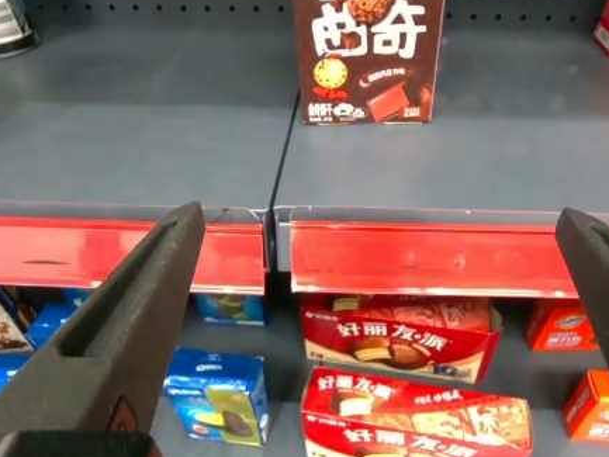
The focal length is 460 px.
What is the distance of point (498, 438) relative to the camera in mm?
405

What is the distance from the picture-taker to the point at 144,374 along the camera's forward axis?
0.089 metres

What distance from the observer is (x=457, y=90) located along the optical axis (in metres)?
0.371

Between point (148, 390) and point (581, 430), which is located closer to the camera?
point (148, 390)

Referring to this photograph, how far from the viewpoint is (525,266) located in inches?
10.23

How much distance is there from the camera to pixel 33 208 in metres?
0.288

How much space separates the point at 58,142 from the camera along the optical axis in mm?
338

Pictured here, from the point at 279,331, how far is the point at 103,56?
1.362 ft

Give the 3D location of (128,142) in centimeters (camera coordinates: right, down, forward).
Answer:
(-12.0, -6.0, 33.5)

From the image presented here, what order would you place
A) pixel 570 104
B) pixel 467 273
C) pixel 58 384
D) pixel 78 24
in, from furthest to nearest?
pixel 78 24 → pixel 570 104 → pixel 467 273 → pixel 58 384

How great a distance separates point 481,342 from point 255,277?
0.382 metres

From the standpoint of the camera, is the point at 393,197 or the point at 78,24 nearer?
the point at 393,197

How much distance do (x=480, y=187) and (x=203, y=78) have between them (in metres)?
0.256

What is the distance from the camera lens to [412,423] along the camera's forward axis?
1.398 ft

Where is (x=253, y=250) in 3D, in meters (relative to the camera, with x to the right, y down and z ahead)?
(-0.028, 0.013, 0.275)

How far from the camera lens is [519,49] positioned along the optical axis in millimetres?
427

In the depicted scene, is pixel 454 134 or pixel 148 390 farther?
pixel 454 134

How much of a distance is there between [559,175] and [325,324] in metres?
0.383

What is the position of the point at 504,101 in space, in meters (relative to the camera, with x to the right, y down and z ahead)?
(0.160, -0.101, 0.354)

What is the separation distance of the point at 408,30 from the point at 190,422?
1.616ft

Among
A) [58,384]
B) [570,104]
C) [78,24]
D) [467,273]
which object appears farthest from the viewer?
[78,24]

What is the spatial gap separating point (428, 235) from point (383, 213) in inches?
1.15

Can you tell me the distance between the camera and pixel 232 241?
27.4 cm
